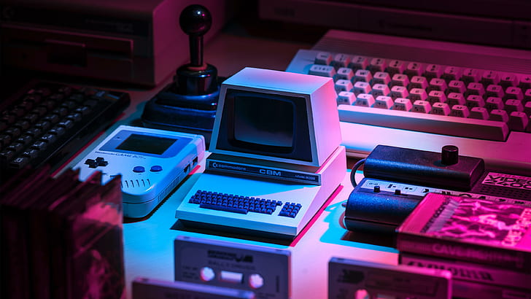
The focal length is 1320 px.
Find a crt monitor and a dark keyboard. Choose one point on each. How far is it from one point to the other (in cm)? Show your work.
Crt monitor: pixel (277, 117), depth ≈ 126.2 cm
Dark keyboard: pixel (242, 203), depth ≈ 123.6 cm
Offset across the image ≈ 8.8 cm
Depth offset = 126.2 − 123.6 = 2.6 cm
Straight-line distance = √(offset across the image² + depth offset²) = √(8.8² + 2.6²) = 9.2 cm
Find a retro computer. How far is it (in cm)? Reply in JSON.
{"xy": [268, 155], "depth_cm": 127.1}
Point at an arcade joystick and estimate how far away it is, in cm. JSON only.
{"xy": [188, 84], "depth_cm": 141.8}
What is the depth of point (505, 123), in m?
1.371
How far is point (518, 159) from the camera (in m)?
1.319
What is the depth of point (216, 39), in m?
1.685
